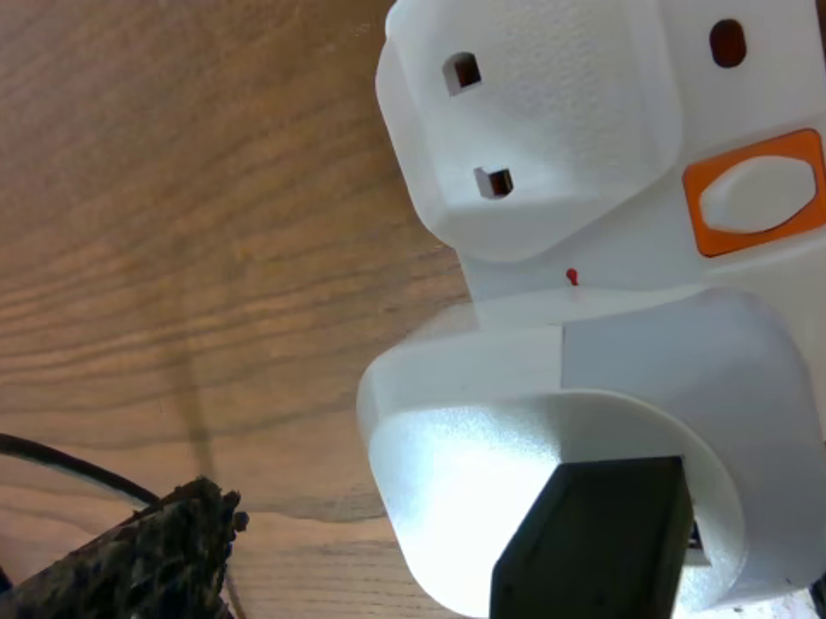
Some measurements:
What's the along-axis gap between the gripper tips and the white block at column 532, row 128, in cm? No need to be exact.
Answer: 2 cm
3 cm forward along the gripper axis — would that still leave it short of the socket at column 764, row 86?
A) No
B) Yes
Answer: A
Is the gripper to the left of the socket at column 764, row 86 in the image?
A) Yes
B) No
Answer: A
Where do I need to move, side to side and up and down, to be pointing at the white block at column 532, row 128?
A) 1 cm right, 6 cm up
B) 1 cm right, 6 cm down
Answer: A
Need to align with the orange switch at column 763, row 193: what's my horizontal and vertical correction?
A) 4 cm right, 5 cm down
B) 4 cm left, 5 cm up
C) 4 cm left, 5 cm down
D) 4 cm right, 5 cm up
Answer: D
